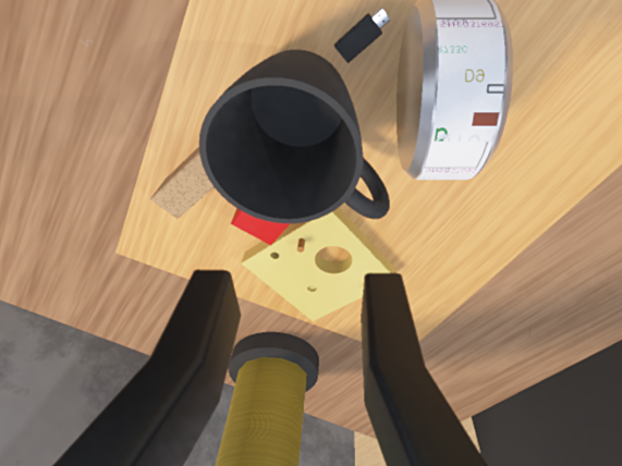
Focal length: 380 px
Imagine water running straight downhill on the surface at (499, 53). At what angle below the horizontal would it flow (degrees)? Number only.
37

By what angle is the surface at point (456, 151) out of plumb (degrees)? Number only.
75

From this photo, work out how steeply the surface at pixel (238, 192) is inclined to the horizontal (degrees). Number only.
88

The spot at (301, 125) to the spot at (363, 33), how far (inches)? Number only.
2.6

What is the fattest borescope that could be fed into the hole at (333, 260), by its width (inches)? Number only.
1.2

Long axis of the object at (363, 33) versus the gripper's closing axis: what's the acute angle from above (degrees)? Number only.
42

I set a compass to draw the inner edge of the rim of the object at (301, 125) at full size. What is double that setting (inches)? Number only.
2.7

